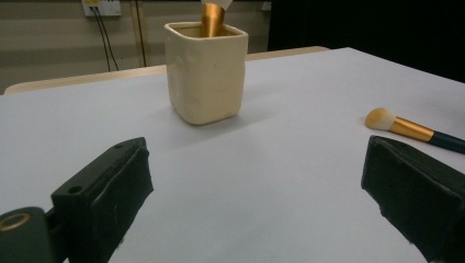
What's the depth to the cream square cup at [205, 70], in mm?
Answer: 257 mm
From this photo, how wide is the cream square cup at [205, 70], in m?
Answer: 0.09 m
